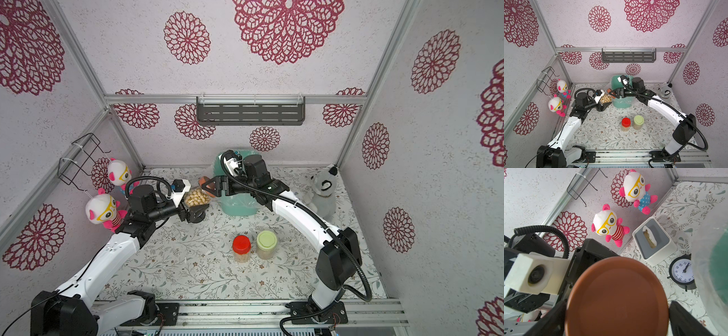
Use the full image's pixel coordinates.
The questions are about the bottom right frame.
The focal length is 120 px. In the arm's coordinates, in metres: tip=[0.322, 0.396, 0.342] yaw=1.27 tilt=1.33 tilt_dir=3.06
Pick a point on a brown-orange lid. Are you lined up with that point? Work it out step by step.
Brown-orange lid: at (617, 302)
Going straight down, the gripper lands at: (618, 308)
Offset right in the image ≈ 0.010 m
Offset up in the image ≈ -0.001 m
Image right, in the arm's axes = (cos(yaw), sin(yaw)) = (cos(1.27), sin(1.27)) = (0.296, 0.955)
Image up, in the arm's axes = (-sin(yaw), cos(yaw)) = (-0.955, 0.296)
Move = offset right · image right + offset up · image up = 0.010 · (0.296, 0.955) + (-0.001) · (-0.955, 0.296) = (0.004, 0.009) m
Target = tip + move = (0.322, 0.396) + (0.004, 0.009) = (0.326, 0.405) m
Distance to move = √(0.004² + 0.009²) = 0.010 m
Lined up (within 0.02 m)? 0.010 < 0.02, so yes
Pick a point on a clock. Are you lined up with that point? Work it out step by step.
Clock: at (684, 271)
Going straight down, the gripper lands at: (618, 308)
Offset right in the image ≈ 0.012 m
Offset up in the image ≈ 0.161 m
Image right, in the arm's axes = (cos(yaw), sin(yaw)) = (cos(1.27), sin(1.27)) = (0.296, 0.955)
Image up, in the arm's axes = (-sin(yaw), cos(yaw)) = (-0.955, 0.296)
Move = offset right · image right + offset up · image up = 0.012 · (0.296, 0.955) + 0.161 · (-0.955, 0.296) = (-0.150, 0.059) m
Target = tip + move = (0.322, 0.396) + (-0.150, 0.059) = (0.172, 0.455) m
Distance to move = √((-0.150)² + 0.059²) = 0.161 m
Lined up (within 0.02 m)? 0.161 ≥ 0.02, so no
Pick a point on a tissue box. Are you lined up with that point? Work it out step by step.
Tissue box: at (654, 241)
Going straight down, the gripper lands at: (618, 308)
Offset right in the image ≈ -0.041 m, after correcting for the viewing angle (in raw pixels, the point is right of the landing spot)
Offset up in the image ≈ 0.293 m
Image right, in the arm's axes = (cos(yaw), sin(yaw)) = (cos(1.27), sin(1.27)) = (0.296, 0.955)
Image up, in the arm's axes = (-sin(yaw), cos(yaw)) = (-0.955, 0.296)
Move = offset right · image right + offset up · image up = -0.041 · (0.296, 0.955) + 0.293 · (-0.955, 0.296) = (-0.292, 0.048) m
Target = tip + move = (0.322, 0.396) + (-0.292, 0.048) = (0.030, 0.444) m
Distance to move = √((-0.292)² + 0.048²) = 0.296 m
Lined up (within 0.02 m)? 0.296 ≥ 0.02, so no
